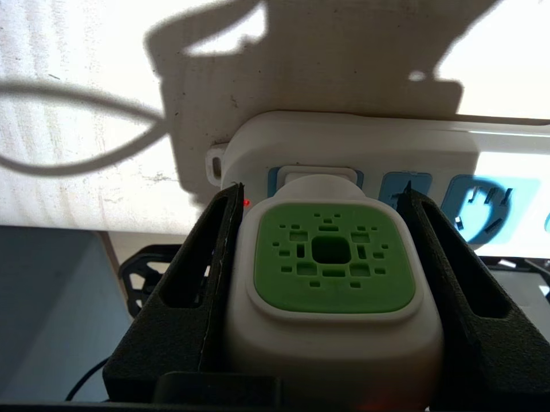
[request] What depth would a depth sensor at the camera report for the power strip at (437, 149)?
A) 36.3 centimeters B) 22.2 centimeters C) 59.1 centimeters D) 13.6 centimeters
[reply] D
[request] Determine the distance from the power strip at (437, 149) to pixel (415, 167).
[reply] 1.0 centimeters.
[request] Find the depth of pixel (230, 254).
A) 2.0 centimeters B) 0.9 centimeters C) 9.2 centimeters D) 4.2 centimeters
[reply] C
